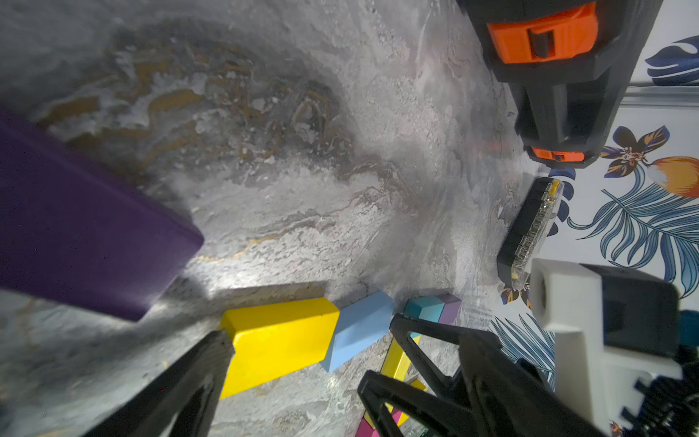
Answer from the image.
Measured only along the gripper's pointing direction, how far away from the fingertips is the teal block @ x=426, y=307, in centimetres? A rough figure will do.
Approx. 11 centimetres.
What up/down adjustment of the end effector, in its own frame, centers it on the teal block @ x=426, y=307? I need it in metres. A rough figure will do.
Move the gripper 0.10 metres down.
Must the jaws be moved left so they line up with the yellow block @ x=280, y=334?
Yes.
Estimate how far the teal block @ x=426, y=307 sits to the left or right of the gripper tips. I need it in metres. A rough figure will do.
0.08 metres to the right, roughly.
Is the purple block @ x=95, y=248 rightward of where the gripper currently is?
No.
